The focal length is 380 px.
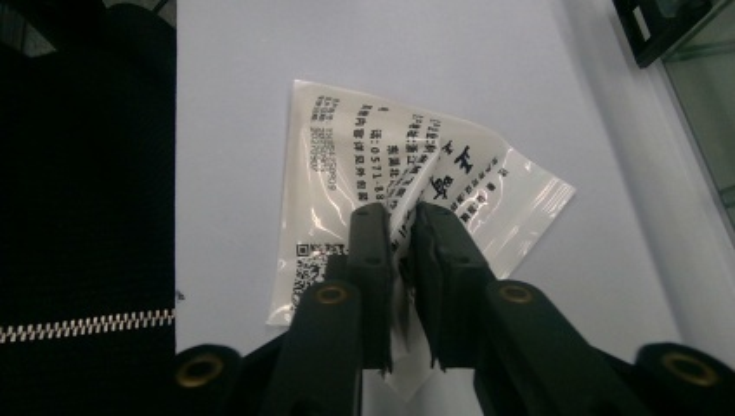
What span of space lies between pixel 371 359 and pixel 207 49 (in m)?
0.125

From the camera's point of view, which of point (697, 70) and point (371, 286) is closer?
point (371, 286)

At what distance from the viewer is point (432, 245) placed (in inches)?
3.09

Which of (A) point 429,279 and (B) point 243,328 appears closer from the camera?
(A) point 429,279

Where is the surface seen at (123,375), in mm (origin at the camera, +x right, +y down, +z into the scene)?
(-74, 51, 113)

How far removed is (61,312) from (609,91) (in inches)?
7.54

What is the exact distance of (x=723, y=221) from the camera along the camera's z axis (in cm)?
10.7

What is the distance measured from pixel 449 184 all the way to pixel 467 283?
0.164 ft

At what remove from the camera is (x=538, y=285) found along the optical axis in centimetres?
10.6

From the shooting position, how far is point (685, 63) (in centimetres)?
12.1

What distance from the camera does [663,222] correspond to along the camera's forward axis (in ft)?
0.357

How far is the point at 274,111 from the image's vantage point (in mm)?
128

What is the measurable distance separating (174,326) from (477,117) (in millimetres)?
116

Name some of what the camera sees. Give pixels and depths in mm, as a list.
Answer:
- printed plastic bag (408, 177): 102 mm

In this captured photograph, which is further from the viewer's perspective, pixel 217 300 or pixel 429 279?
pixel 217 300

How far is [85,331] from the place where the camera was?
0.389 ft

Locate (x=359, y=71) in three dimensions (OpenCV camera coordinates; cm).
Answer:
(-0.2, -4.7, 13.0)

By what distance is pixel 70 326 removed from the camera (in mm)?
119
